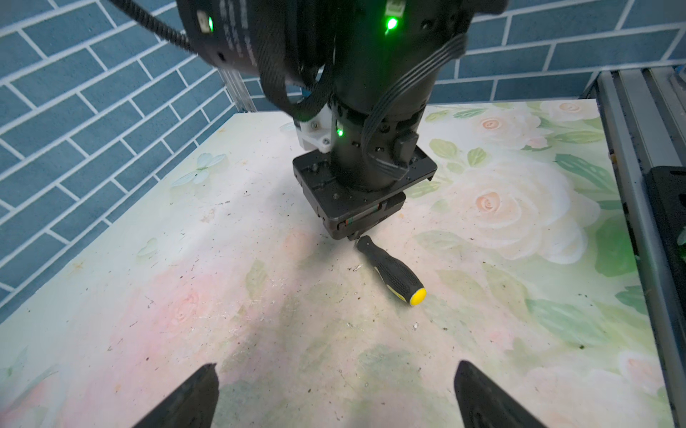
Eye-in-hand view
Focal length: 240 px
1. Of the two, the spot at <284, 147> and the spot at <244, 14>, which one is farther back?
the spot at <284, 147>
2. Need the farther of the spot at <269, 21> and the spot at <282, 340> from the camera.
the spot at <282, 340>
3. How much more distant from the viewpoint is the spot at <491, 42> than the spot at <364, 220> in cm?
around 19.7 centimetres
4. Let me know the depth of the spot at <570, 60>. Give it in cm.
around 35.0 centimetres
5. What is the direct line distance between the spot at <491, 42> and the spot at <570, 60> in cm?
around 10.9 centimetres
